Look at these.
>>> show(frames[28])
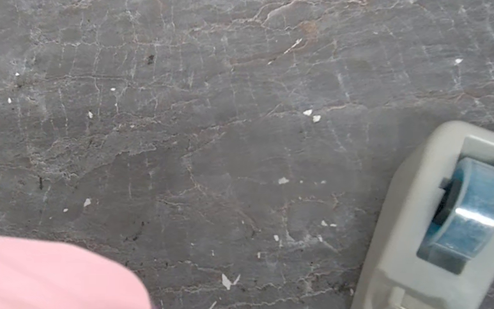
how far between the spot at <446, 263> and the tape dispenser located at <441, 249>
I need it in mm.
8
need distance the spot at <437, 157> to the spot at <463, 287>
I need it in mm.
65
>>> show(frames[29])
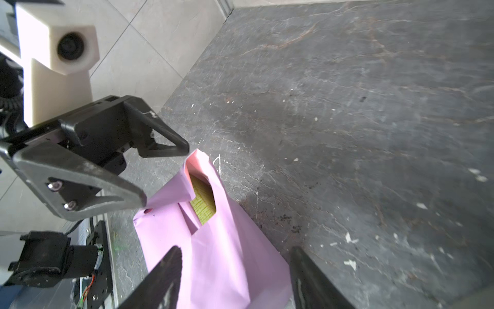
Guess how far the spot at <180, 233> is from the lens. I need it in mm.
148
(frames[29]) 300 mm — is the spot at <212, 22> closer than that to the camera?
no
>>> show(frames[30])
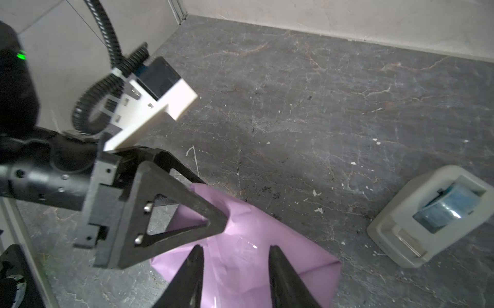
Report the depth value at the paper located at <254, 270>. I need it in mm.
125
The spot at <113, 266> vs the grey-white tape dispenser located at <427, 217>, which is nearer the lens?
spot at <113, 266>
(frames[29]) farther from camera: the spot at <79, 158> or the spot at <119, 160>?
spot at <119, 160>
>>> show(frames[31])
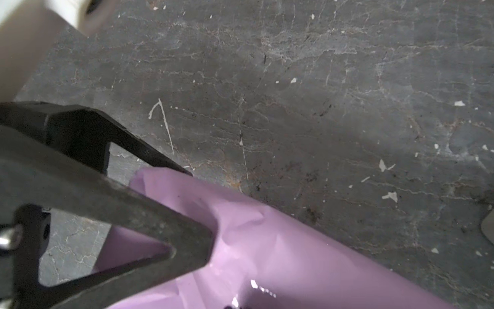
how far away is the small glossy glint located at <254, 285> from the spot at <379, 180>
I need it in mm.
163
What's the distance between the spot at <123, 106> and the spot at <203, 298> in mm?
273
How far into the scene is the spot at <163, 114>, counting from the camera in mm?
293
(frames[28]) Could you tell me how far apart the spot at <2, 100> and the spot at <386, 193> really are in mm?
296
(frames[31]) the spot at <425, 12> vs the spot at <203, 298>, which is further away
spot at <425, 12>
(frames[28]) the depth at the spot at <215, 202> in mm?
293
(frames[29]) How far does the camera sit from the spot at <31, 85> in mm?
125
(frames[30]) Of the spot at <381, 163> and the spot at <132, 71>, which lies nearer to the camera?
spot at <132, 71>
